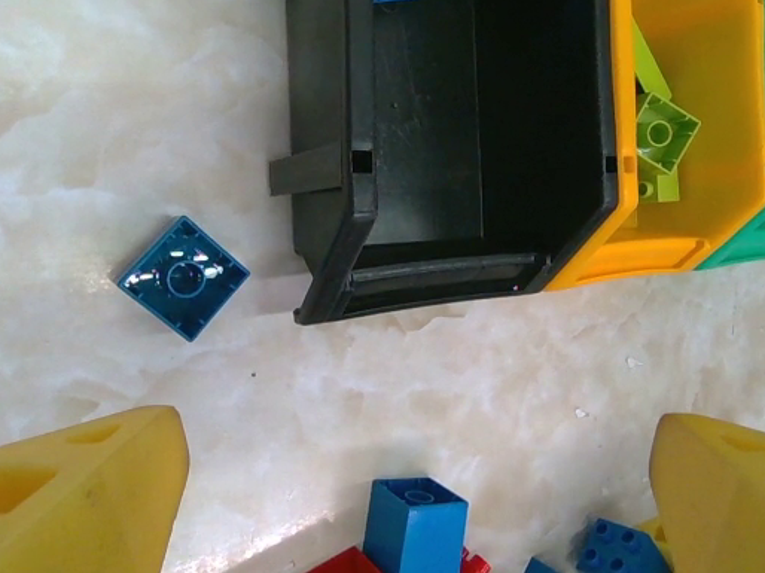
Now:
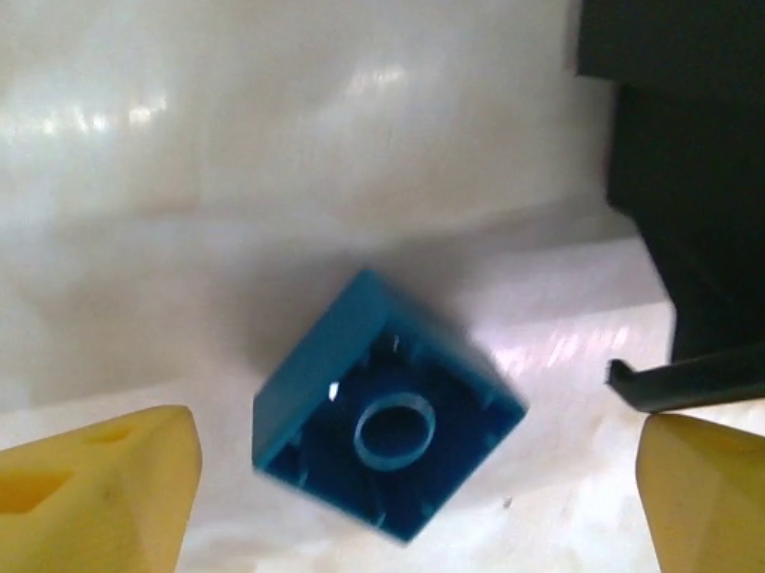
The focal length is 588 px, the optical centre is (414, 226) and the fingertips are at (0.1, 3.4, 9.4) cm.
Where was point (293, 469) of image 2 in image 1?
[135, 291]
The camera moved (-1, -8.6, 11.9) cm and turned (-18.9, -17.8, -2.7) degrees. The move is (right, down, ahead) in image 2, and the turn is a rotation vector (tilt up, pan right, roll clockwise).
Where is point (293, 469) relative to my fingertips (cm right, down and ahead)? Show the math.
In image 1: (135, 291)
Lens distortion: small
Without the rotation = (135, 291) rotated by (18.9, 17.8, 2.7) degrees = (336, 88)
Parallax in y = 88 - 469 = -381 px
Pixels from centre = 88 - 226 = -138 px
Depth = (focal length · move down - pixels from centre · move ahead) / parallax = (588 · (-8.6) - (-138) · 11.9) / (-381) = (-5056.8 - (-1642.2)) / (-381) = -3414.6 / (-381) = 9.0 cm
Right of the camera = (x - centre x) · depth / focal length = (293 - 414) · 9.0 / 588 = -1.9 cm
Down from the camera = (y - centre y) · depth / focal length = (469 - 226) · 9.0 / 588 = 3.7 cm
Offset = (right, down, depth) - fingertips = (-1.9, 3.7, 9.0) - (0.1, 3.4, 9.4) = (-2.0, 0.3, -0.4) cm
If I closed now, would that point be between the fingertips? yes
